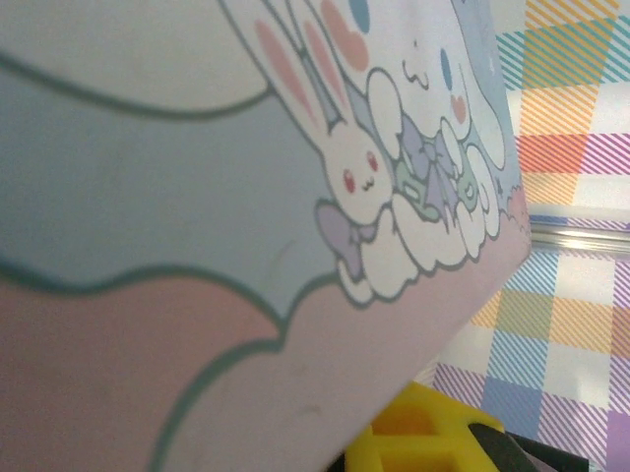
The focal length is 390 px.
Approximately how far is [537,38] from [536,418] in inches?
22.52

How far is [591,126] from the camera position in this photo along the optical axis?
1.755 feet

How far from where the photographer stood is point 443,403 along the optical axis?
68 mm

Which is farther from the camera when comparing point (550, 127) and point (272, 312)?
point (550, 127)

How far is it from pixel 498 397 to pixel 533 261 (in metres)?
0.279

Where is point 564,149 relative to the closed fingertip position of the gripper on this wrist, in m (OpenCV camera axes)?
(0.389, -0.169, 0.492)

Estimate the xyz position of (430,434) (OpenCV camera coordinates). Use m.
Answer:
(0.019, 0.031, 0.060)

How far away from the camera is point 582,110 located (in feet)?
1.704

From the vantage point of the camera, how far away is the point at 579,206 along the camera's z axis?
676 millimetres

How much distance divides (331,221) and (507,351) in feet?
2.510

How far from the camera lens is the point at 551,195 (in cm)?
67.7

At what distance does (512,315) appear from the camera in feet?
2.391

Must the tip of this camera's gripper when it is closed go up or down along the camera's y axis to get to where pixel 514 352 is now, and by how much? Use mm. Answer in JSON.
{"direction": "down", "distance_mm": 174}

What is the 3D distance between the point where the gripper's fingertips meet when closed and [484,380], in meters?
0.708

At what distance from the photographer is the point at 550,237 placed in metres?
0.746

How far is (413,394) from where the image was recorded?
0.070m

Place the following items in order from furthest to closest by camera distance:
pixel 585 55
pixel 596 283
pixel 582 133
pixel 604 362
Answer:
1. pixel 596 283
2. pixel 604 362
3. pixel 582 133
4. pixel 585 55

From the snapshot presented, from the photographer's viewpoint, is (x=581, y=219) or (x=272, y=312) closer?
(x=272, y=312)

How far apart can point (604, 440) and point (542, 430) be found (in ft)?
0.263

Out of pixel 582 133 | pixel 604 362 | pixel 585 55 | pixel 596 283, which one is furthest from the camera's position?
pixel 596 283

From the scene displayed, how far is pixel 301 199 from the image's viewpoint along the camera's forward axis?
5.3cm

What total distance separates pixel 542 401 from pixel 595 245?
30.5 cm

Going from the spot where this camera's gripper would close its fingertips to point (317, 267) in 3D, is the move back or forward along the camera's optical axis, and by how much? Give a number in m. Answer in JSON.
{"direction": "back", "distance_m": 0.039}

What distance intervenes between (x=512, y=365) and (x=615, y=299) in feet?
0.709

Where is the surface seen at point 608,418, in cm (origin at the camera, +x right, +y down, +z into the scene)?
(46.5, 28.2, 59.5)

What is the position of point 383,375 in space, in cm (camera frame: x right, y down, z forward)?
(1.2, 2.2, 6.1)

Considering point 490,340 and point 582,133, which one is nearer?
point 582,133
